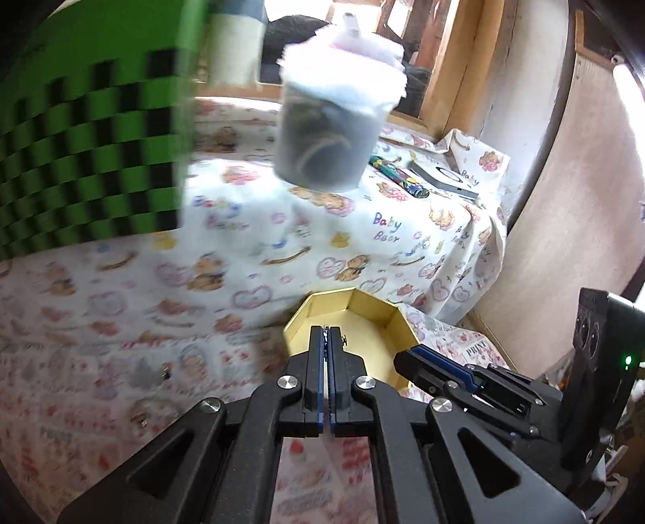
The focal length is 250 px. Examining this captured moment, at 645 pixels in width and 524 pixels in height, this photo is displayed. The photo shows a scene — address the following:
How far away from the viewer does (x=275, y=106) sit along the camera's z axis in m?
0.209

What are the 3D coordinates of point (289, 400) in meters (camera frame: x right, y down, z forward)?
(-0.010, 0.043, 0.072)

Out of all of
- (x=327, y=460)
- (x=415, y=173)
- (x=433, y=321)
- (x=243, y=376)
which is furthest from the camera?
(x=433, y=321)

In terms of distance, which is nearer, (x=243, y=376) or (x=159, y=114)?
(x=159, y=114)

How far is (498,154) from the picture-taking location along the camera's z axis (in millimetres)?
257

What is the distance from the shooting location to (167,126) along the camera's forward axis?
3.05 inches

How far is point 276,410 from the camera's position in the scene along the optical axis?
64 mm

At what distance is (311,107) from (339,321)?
0.701ft

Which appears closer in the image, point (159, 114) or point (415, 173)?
point (159, 114)

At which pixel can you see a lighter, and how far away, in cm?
(398, 177), 23.6 cm

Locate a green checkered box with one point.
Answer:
[81,161]

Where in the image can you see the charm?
[324, 327]

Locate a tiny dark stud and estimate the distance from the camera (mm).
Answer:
[165,375], 181 mm

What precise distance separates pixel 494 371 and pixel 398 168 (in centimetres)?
22.1

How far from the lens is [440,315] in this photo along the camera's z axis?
1.383 ft

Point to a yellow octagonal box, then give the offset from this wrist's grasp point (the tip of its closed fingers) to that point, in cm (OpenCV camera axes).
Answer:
(372, 308), offset (5.7, 0.9, 13.5)

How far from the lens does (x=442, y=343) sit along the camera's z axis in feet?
0.988

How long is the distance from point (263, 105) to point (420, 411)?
10.43 inches

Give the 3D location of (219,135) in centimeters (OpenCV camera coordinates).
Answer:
(-9.8, -12.9, 19.9)

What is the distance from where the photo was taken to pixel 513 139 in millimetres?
254

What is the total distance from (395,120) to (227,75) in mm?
267

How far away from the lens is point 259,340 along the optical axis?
236 mm
